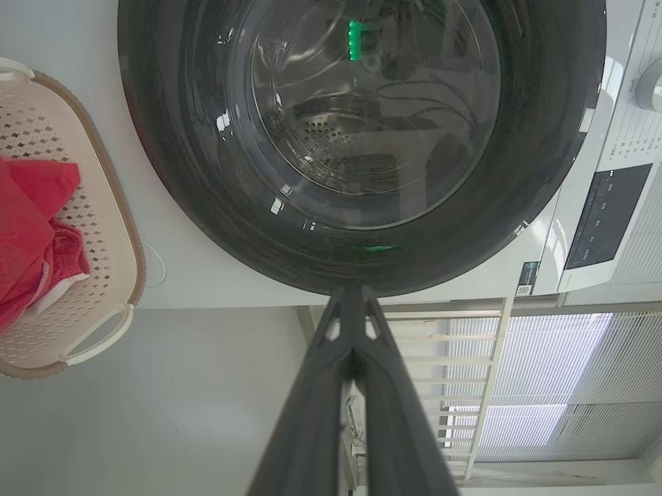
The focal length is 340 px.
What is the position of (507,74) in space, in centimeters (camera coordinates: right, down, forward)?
(17.6, -17.3, 31.7)

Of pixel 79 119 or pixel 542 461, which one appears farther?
pixel 542 461

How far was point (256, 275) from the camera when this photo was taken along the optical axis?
52.0 cm

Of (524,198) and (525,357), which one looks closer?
(524,198)

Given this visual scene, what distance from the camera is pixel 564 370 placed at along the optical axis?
1656 mm

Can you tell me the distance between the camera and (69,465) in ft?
1.612

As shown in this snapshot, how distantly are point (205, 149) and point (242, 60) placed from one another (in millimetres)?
108

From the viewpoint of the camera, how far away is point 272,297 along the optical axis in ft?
1.783

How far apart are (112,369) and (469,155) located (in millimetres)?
651

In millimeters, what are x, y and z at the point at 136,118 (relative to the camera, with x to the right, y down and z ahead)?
(-208, -140, 363)

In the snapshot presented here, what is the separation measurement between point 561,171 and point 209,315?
2.824 ft

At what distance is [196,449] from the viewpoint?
82.0 cm

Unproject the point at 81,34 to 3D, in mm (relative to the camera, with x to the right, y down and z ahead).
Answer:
(-265, -226, 351)

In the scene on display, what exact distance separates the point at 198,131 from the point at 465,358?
5.045ft

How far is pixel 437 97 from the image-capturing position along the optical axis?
1.186 ft

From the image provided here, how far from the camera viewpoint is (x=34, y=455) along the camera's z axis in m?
0.442

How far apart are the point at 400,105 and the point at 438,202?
0.408 ft

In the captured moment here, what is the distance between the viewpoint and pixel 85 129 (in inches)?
15.77

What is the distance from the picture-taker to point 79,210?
44.2 centimetres

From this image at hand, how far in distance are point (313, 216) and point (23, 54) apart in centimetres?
37.2

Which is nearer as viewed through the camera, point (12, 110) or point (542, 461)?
point (12, 110)
